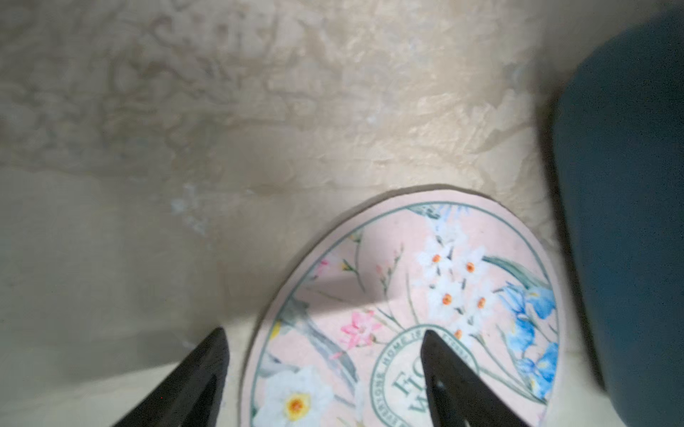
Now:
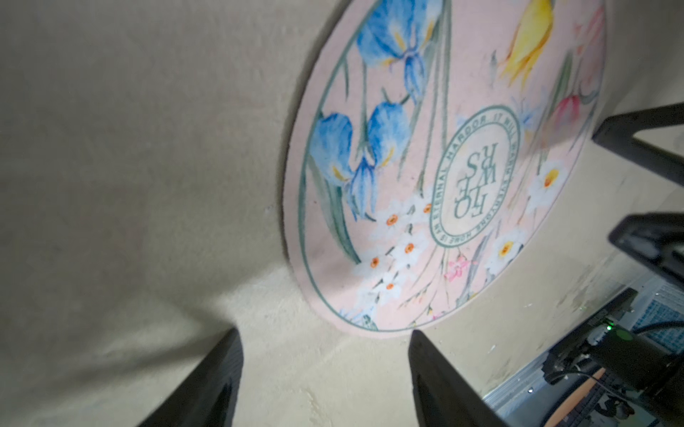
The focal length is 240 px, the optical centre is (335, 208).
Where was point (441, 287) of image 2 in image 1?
out of view
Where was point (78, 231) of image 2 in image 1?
out of view
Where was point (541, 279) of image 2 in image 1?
out of view
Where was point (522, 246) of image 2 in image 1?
out of view
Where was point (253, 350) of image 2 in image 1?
out of view
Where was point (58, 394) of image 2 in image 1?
out of view
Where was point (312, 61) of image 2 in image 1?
out of view
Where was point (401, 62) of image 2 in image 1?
out of view
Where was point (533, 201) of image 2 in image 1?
out of view
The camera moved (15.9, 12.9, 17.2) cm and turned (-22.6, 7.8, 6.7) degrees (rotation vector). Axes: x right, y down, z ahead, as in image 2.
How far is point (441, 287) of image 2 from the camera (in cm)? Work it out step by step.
Same point in image 1: out of view, so can't triangulate
Depth ≈ 13.8 cm
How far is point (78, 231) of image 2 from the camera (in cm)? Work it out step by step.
Same point in image 1: out of view, so can't triangulate
Depth ≈ 5.9 cm
